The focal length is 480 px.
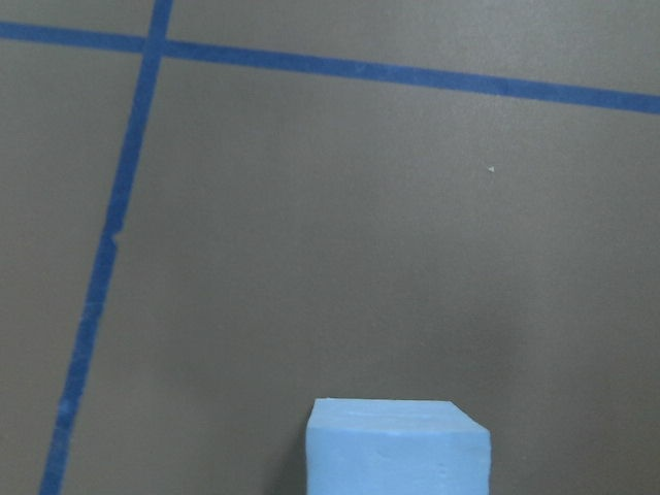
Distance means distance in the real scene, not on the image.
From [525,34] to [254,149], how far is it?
15.0cm

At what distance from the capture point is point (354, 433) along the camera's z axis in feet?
0.52

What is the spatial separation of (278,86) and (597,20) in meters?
0.17

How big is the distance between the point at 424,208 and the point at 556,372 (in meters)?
0.10

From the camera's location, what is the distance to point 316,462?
0.16 meters

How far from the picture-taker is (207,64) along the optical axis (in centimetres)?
24.2

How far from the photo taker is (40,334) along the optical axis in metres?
0.22

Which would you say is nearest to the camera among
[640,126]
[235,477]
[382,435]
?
[382,435]

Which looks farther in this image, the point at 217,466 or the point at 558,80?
the point at 558,80

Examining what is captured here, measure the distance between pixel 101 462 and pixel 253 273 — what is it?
10.9 cm

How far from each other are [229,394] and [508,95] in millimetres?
198

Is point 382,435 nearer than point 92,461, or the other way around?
point 382,435

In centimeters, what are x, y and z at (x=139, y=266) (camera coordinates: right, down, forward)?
(-9.1, 1.0, 22.8)

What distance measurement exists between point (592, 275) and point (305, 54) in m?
0.18

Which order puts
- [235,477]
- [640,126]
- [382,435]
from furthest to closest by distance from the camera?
[640,126] > [235,477] > [382,435]

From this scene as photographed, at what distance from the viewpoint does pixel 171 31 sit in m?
0.24

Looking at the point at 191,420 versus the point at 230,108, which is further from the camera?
the point at 230,108

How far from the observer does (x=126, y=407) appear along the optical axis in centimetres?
21.8

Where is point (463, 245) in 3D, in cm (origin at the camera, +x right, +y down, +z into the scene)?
(6.4, 0.0, 22.7)

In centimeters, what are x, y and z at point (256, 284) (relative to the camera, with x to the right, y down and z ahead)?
(-3.5, 1.8, 22.6)

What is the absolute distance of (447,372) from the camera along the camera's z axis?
0.22 metres

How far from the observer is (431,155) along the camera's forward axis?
0.767 ft

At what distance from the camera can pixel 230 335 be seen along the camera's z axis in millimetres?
223
